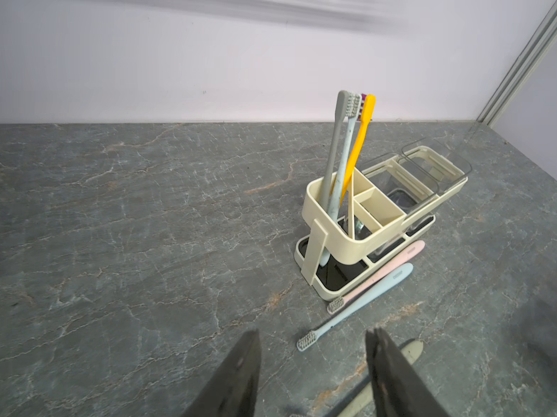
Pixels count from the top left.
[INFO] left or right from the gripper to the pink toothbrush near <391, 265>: right
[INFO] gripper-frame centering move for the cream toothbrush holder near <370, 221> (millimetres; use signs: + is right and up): (58, -23)
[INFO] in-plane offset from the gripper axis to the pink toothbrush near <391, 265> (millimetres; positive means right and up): (110, -120)
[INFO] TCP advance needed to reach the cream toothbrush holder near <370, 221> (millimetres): 134
